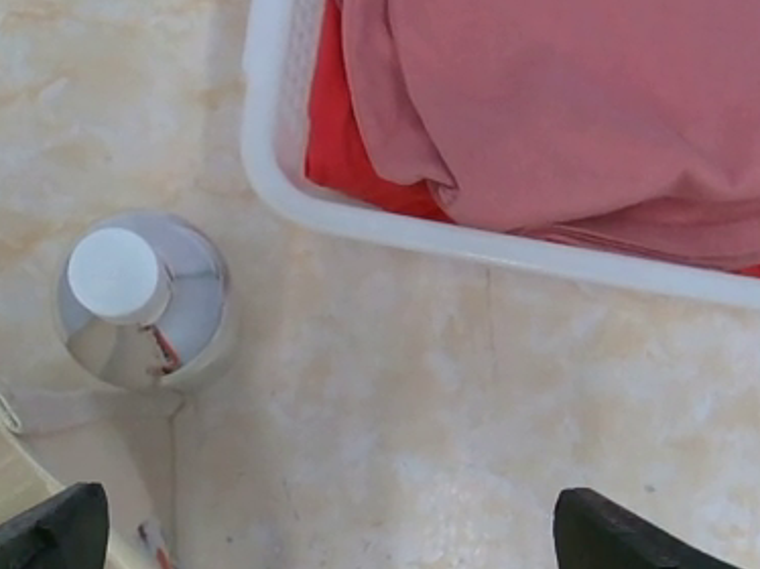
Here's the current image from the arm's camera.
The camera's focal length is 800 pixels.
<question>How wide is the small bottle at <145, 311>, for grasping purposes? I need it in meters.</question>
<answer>Approx. 0.067 meters.</answer>
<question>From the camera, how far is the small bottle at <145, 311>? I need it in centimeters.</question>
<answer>Approx. 27.6 centimeters.</answer>
